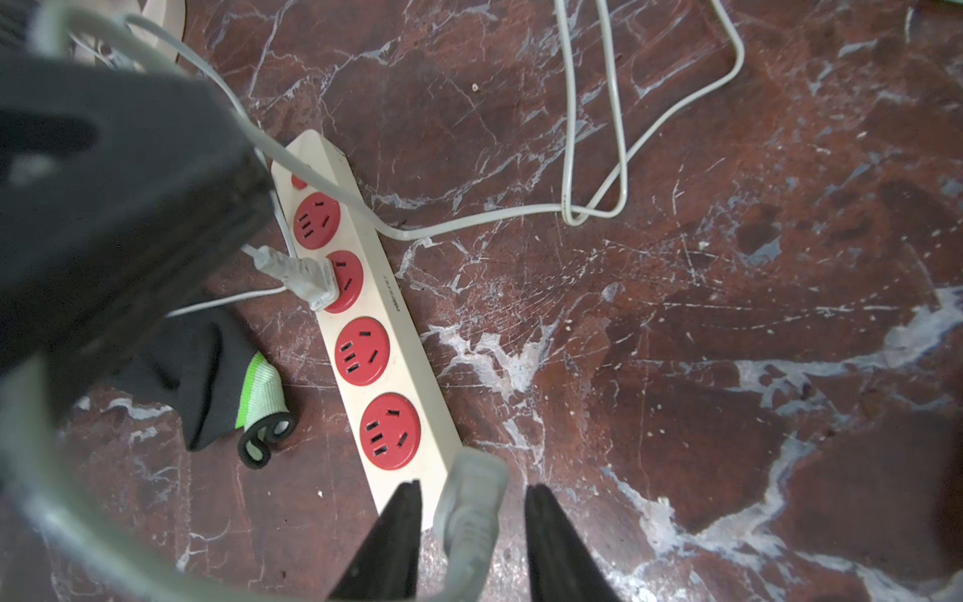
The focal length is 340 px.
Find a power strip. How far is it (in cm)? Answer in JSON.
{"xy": [403, 427], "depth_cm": 17.7}
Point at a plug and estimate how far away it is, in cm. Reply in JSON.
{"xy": [306, 274], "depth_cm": 18.7}
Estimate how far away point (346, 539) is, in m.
0.213
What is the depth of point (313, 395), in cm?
23.8
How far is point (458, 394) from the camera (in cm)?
20.3
